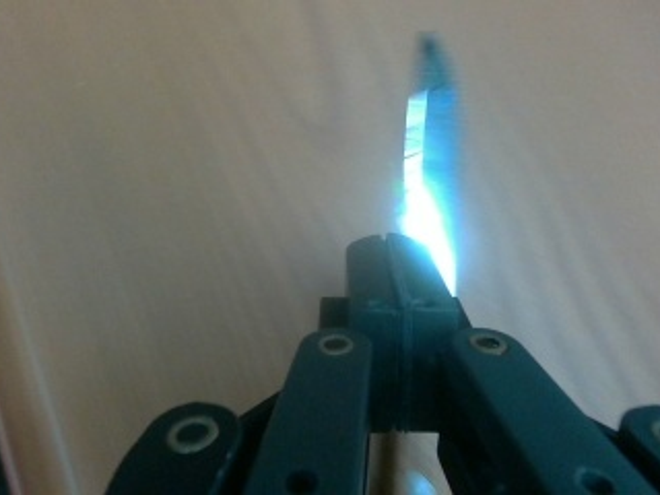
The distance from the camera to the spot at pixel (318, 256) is 5.6 inches.
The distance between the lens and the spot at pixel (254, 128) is 6.0 inches.
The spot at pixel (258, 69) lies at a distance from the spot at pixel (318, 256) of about 2.8 inches.
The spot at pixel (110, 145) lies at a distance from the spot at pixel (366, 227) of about 3.6 inches.
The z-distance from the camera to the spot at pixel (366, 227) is 5.7 inches.
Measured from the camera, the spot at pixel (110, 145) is 6.1 inches away.
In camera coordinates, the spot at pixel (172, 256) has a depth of 5.7 inches.
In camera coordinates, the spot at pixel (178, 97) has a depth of 6.2 inches.
